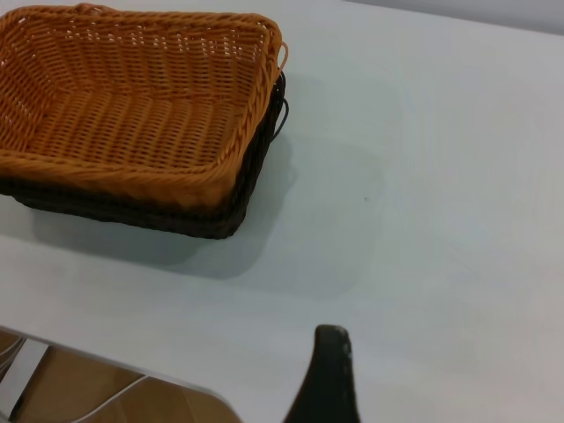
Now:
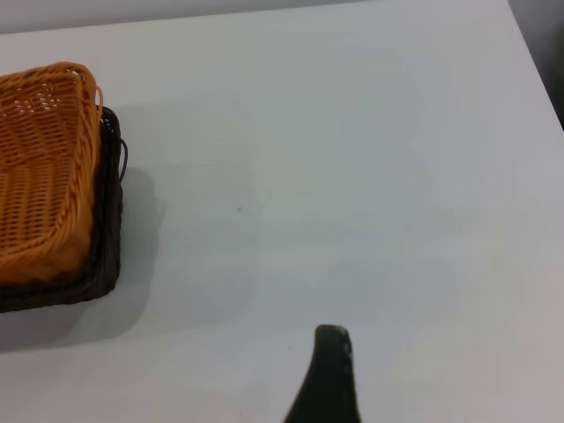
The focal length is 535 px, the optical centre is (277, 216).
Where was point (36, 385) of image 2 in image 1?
[144, 298]
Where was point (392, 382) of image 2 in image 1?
[478, 413]
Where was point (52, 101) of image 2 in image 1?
[234, 48]
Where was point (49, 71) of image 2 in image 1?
[242, 19]
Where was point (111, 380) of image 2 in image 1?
[210, 316]
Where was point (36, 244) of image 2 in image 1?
[195, 172]
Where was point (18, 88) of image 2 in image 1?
[209, 27]
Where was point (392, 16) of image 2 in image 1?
out of view
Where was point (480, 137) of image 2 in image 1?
out of view
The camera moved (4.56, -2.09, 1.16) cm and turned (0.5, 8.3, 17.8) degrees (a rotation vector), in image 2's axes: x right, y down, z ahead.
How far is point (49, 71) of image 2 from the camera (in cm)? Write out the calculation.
Same point in image 1: (242, 19)
Lens distortion: small
With the camera's turn undone = (242, 19) rotated by (-0.5, -8.3, -17.8) degrees = (104, 51)
Parallax in x = 104 - 49 = 55 px
Pixels from centre = 104 - 277 = -173 px
Depth = (focal length · move right - pixels from centre · move ahead) / parallax = (535 · 4.56 - (-173) · 1.16) / 55 = (2439.6 - (-200.68)) / 55 = 2640.28 / 55 = 48.0 cm
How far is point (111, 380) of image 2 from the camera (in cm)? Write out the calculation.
Same point in image 1: (210, 316)
Lens distortion: small
With the camera's turn undone = (210, 316) rotated by (-0.5, -8.3, -17.8) degrees = (166, 352)
Parallax in x = 166 - 111 = 55 px
Pixels from centre = 166 - 277 = -111 px
Depth = (focal length · move right - pixels from centre · move ahead) / parallax = (535 · 4.56 - (-111) · 1.16) / 55 = (2439.6 - (-128.76)) / 55 = 2568.36 / 55 = 46.7 cm
